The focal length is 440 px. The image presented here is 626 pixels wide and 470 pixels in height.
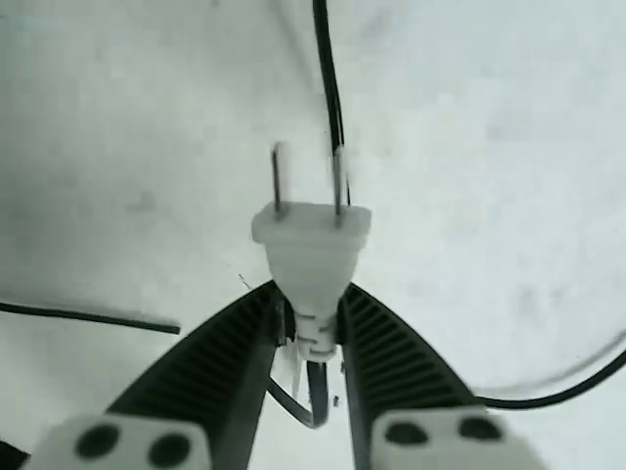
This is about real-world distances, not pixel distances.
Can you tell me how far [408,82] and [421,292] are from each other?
0.313 ft

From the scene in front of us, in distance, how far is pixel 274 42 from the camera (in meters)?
0.157

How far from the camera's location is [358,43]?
6.15 inches

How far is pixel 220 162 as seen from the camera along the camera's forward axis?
0.181 metres

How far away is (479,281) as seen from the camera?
0.202 metres

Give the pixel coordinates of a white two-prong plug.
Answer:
(311, 234)

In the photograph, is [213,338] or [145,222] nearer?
[213,338]

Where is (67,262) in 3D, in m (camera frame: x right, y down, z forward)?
(-0.112, 0.016, 0.209)

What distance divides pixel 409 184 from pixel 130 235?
0.124m

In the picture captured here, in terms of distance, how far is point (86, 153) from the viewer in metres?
0.181

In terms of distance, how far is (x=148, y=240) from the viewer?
200mm

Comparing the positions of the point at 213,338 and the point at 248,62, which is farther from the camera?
the point at 248,62

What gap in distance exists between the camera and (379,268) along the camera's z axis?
0.200m

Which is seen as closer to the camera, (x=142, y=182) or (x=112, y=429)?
(x=112, y=429)

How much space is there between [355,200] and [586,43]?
97 millimetres

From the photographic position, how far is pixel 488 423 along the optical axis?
0.251ft

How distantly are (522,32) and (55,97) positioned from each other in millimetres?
171

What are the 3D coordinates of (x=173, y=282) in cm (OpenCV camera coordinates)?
(-6.3, 2.6, 21.1)
